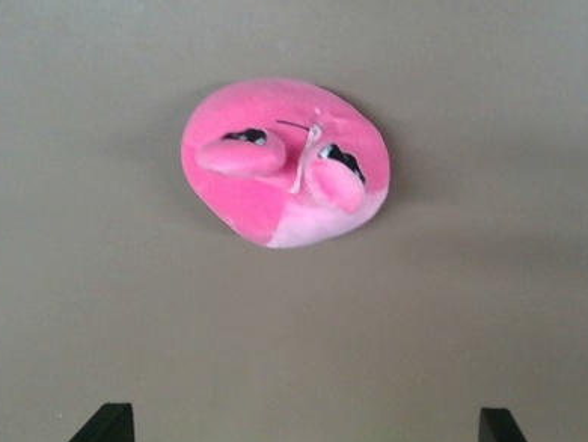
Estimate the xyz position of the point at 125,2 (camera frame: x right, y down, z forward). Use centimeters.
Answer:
(-16.0, -21.0, 57.4)

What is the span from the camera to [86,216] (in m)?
0.64

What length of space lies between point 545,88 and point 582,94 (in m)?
0.04

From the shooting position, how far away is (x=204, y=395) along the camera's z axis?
688 mm

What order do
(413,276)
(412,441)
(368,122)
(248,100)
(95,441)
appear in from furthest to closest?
(412,441), (413,276), (368,122), (248,100), (95,441)

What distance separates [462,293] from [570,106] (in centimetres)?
22.0

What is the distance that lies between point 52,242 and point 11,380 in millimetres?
189

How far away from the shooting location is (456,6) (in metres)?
0.54

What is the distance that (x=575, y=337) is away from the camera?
612 mm

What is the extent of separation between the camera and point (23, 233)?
2.154 feet

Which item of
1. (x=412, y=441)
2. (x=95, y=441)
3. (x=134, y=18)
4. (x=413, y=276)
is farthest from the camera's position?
(x=412, y=441)

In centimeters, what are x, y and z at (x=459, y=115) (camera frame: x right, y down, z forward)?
(16.3, -10.4, 56.5)

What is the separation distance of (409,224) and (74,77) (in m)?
0.37

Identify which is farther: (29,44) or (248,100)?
(29,44)

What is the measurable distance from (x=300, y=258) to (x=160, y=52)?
0.25 m

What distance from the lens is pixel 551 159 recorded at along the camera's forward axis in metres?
0.56

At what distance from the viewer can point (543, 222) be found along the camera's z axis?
58.2cm

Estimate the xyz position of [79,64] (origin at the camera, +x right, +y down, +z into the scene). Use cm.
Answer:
(-21.1, -15.5, 59.7)

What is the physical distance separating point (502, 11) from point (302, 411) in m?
0.48

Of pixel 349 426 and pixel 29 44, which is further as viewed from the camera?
pixel 349 426

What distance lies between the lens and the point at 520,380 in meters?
0.63

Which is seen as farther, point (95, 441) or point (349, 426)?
point (349, 426)

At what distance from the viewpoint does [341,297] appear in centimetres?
63.4
